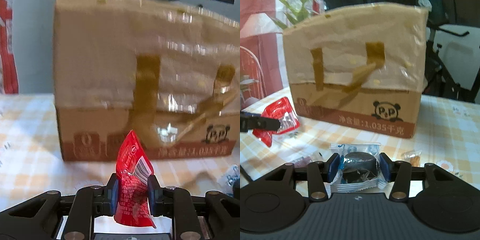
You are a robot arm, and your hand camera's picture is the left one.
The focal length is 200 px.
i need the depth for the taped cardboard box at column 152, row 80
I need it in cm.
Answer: 23.1 cm
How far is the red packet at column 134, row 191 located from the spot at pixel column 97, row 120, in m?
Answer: 0.130 m
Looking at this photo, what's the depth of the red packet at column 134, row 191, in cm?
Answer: 13.8 cm
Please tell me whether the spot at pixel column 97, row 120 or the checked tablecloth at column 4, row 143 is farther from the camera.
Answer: The checked tablecloth at column 4, row 143
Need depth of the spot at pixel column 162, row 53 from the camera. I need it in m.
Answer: 0.216 m
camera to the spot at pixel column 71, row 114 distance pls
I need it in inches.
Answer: 9.6 in
